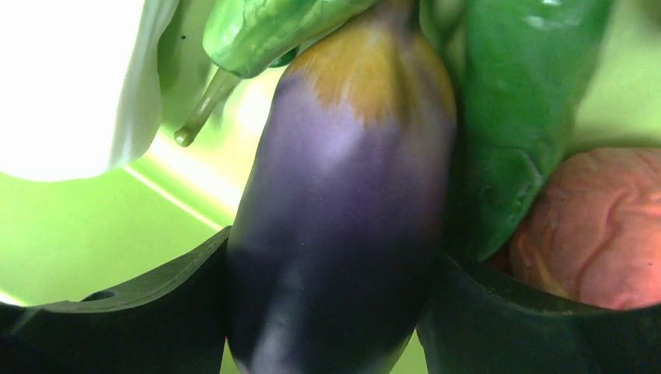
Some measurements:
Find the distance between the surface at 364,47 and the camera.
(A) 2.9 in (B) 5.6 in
(A) 2.9 in
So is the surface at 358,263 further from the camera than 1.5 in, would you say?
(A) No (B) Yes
(B) Yes
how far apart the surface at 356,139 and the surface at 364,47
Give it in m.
0.020 m
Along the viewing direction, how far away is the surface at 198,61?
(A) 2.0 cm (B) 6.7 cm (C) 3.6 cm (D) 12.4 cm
(D) 12.4 cm
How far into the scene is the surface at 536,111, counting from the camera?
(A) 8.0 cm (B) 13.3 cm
(A) 8.0 cm
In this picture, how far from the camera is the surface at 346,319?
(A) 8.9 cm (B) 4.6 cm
(A) 8.9 cm
